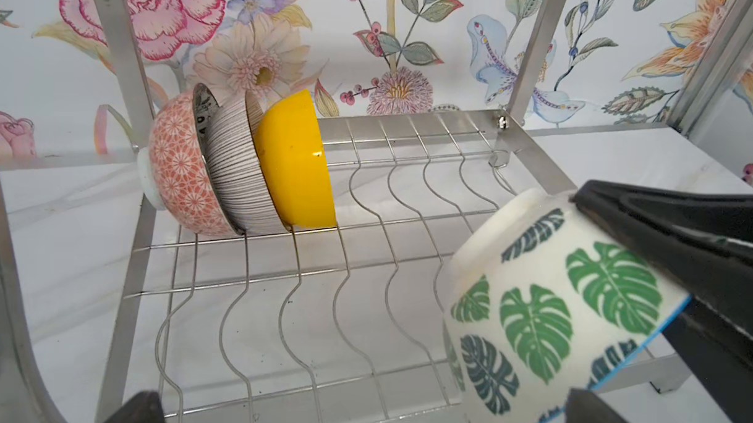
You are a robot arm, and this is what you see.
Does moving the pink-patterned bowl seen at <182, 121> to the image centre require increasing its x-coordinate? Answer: yes
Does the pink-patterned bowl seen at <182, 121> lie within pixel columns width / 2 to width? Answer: no
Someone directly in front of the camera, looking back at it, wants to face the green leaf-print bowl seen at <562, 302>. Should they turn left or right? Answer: left
